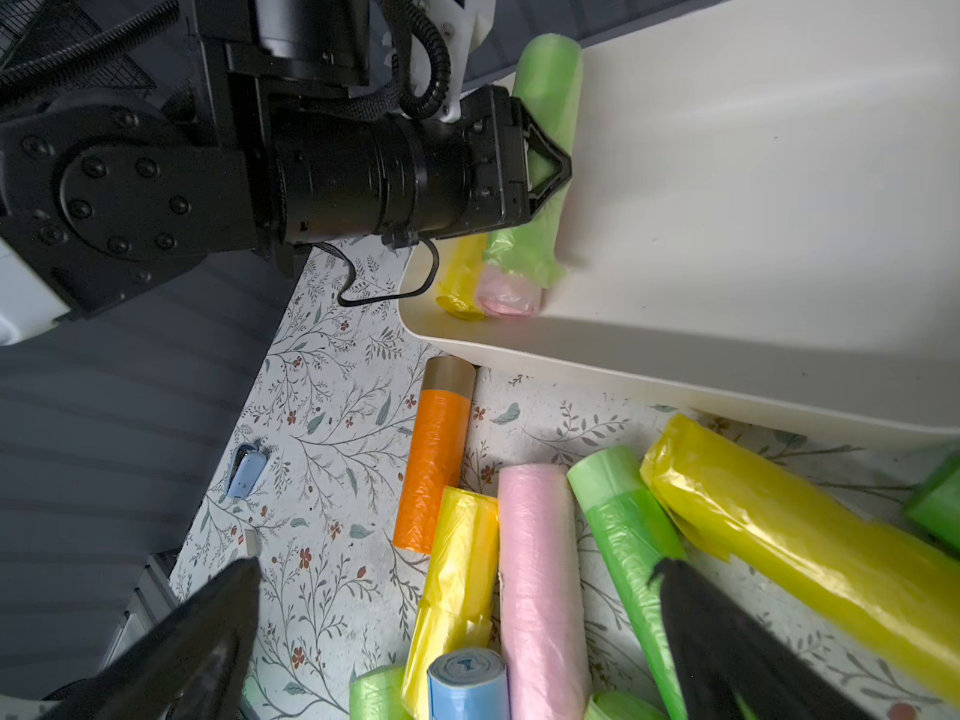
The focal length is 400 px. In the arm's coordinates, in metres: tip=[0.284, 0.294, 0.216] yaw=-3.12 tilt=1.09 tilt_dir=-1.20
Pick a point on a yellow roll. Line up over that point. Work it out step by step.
Yellow roll: at (838, 548)
Spot straight below the gripper: (633, 595)
Gap right in the picture ≈ 0.090 m
Gap up in the picture ≈ 0.016 m
Picture right, in the arm's axes = (cos(yaw), sin(yaw)) = (cos(-3.12), sin(-3.12)) = (-1.000, -0.022)
Picture up, in the arm's axes = (-sin(yaw), cos(yaw)) = (0.022, -1.000)
Move = gap right · picture right + gap up · picture up = 0.090 · (-1.000, -0.022) + 0.016 · (0.022, -1.000) = (-0.090, -0.018) m
Goal = tip + move = (0.284, 0.294) + (-0.090, -0.018) = (0.194, 0.276) m
Distance to move = √((-0.090)² + (-0.018)²) = 0.092 m
Lined up already (within 0.02 m)? 0.092 ≥ 0.02, so no
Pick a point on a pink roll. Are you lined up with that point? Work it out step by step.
Pink roll: at (542, 611)
Spot straight below the gripper: (633, 595)
Gap right in the picture ≈ -0.050 m
Gap up in the picture ≈ -0.008 m
Picture right, in the arm's axes = (cos(yaw), sin(yaw)) = (cos(-3.12), sin(-3.12)) = (-1.000, -0.022)
Picture up, in the arm's axes = (-sin(yaw), cos(yaw)) = (0.022, -1.000)
Move = gap right · picture right + gap up · picture up = -0.050 · (-1.000, -0.022) + (-0.008) · (0.022, -1.000) = (0.050, 0.009) m
Goal = tip + move = (0.284, 0.294) + (0.050, 0.009) = (0.334, 0.303) m
Distance to move = √(0.050² + 0.009²) = 0.051 m
Lined up (within 0.02 m)? 0.051 ≥ 0.02, so no
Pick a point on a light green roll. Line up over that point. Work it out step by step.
Light green roll: at (550, 68)
Spot straight below the gripper: (633, 595)
Gap right in the picture ≈ 0.026 m (measured in the arm's xy plane; from this camera angle, the point appears left of the landing spot)
Gap up in the picture ≈ 0.285 m
Picture right, in the arm's axes = (cos(yaw), sin(yaw)) = (cos(-3.12), sin(-3.12)) = (-1.000, -0.022)
Picture up, in the arm's axes = (-sin(yaw), cos(yaw)) = (0.022, -1.000)
Move = gap right · picture right + gap up · picture up = 0.026 · (-1.000, -0.022) + 0.285 · (0.022, -1.000) = (-0.020, -0.286) m
Goal = tip + move = (0.284, 0.294) + (-0.020, -0.286) = (0.264, 0.008) m
Distance to move = √((-0.020)² + (-0.286)²) = 0.287 m
Lined up already (within 0.02 m)? 0.287 ≥ 0.02, so no
